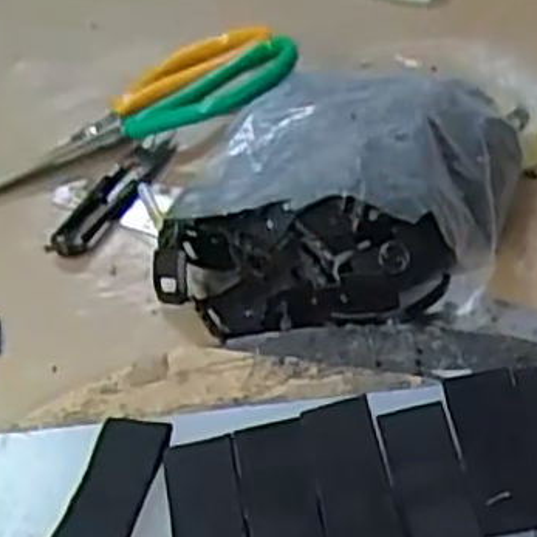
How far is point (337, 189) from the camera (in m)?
0.411
